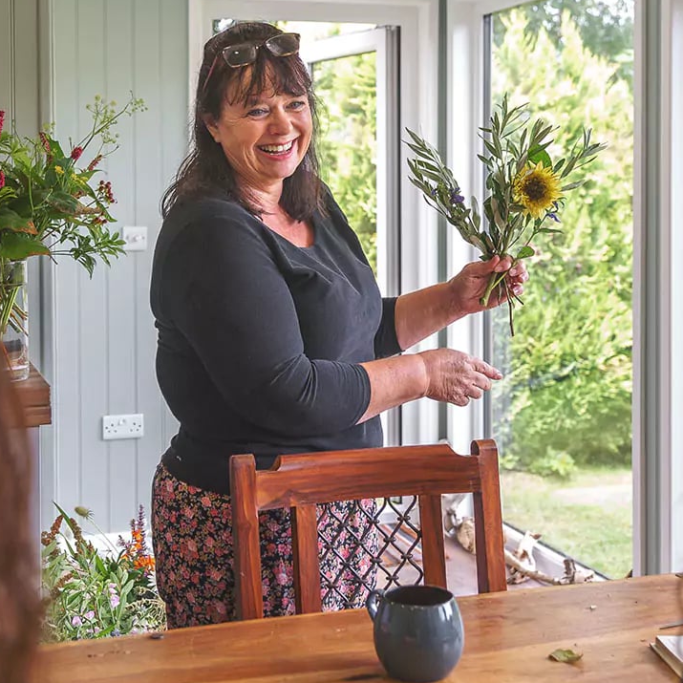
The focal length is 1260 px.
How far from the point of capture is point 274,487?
1.80 metres

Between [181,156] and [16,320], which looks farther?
[181,156]

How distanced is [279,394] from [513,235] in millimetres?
698

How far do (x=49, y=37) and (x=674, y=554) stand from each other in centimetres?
221

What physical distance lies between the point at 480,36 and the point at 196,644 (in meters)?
3.65

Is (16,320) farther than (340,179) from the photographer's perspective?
No

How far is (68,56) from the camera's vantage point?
4.41m

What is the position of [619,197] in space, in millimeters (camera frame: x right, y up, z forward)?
(878, 455, 3979)

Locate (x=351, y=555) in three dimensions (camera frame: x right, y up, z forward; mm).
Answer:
(16, -352, 2063)

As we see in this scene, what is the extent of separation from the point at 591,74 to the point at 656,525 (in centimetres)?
148

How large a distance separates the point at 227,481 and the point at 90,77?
2.75m

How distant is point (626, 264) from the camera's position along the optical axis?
3980 mm

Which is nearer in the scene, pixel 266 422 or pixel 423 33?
pixel 266 422

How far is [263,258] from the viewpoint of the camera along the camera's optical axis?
2022 mm

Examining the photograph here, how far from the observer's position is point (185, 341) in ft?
6.85

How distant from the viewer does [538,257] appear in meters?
4.45

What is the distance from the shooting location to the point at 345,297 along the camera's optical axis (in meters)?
2.18

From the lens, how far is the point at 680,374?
3566 mm

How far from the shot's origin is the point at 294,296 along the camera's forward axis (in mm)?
2117

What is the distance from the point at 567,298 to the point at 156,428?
1.56m

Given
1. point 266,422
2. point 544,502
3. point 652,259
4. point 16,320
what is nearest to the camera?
point 266,422

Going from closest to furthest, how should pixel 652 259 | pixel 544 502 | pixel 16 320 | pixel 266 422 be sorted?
1. pixel 266 422
2. pixel 16 320
3. pixel 652 259
4. pixel 544 502

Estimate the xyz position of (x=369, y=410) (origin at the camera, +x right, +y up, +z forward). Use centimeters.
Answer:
(5, -12, 212)
